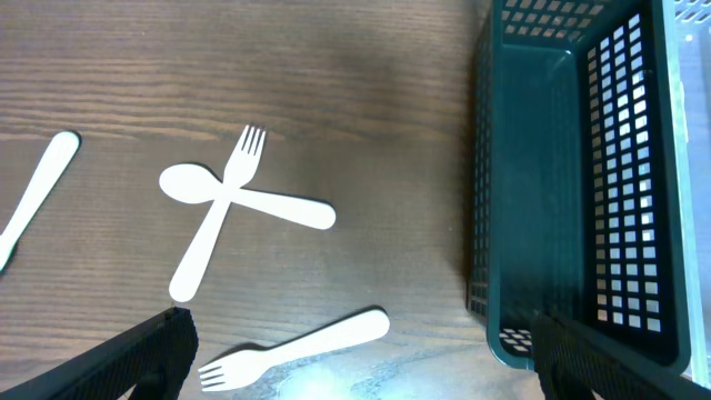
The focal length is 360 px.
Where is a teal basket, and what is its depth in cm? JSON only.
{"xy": [579, 257], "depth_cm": 31.8}
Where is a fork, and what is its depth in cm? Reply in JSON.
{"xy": [240, 170], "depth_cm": 32.5}
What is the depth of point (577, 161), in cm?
33.4
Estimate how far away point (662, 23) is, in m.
0.264
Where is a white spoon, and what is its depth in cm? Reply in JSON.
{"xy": [191, 185], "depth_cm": 32.1}
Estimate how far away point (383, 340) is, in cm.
30.2
